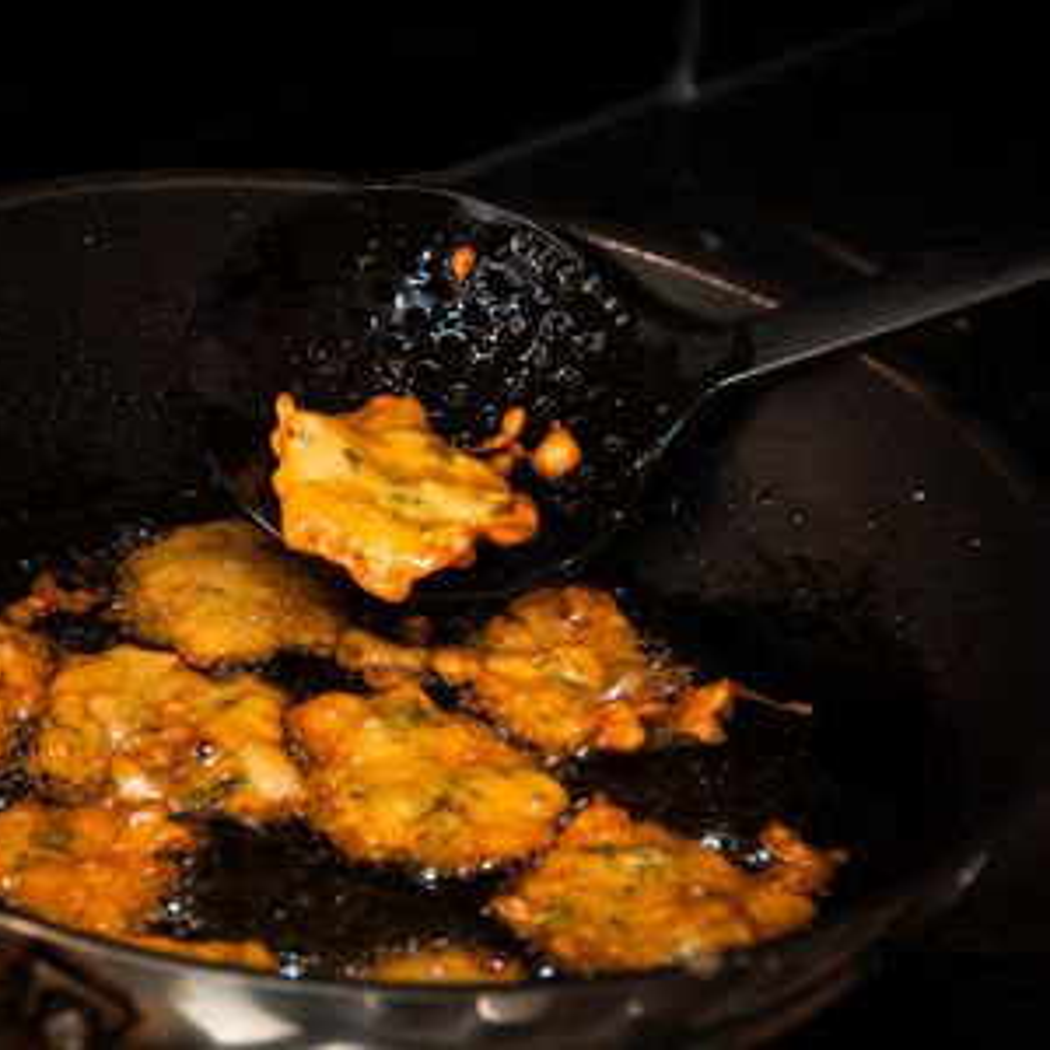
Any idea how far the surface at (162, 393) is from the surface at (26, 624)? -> The 3D distance between the surface at (162, 393) and the surface at (26, 624) comes to 6.7 centimeters.
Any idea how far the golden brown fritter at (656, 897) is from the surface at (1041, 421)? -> The 3D distance between the golden brown fritter at (656, 897) and the surface at (1041, 421) comes to 19.5 centimeters.
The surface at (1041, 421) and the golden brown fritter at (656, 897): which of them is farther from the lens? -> Checking the surface at (1041, 421) against the golden brown fritter at (656, 897), the farther from the camera turns out to be the surface at (1041, 421).
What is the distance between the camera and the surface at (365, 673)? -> The surface at (365, 673) appears at a camera distance of 54.3 centimeters.
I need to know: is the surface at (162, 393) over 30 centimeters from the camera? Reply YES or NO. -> YES
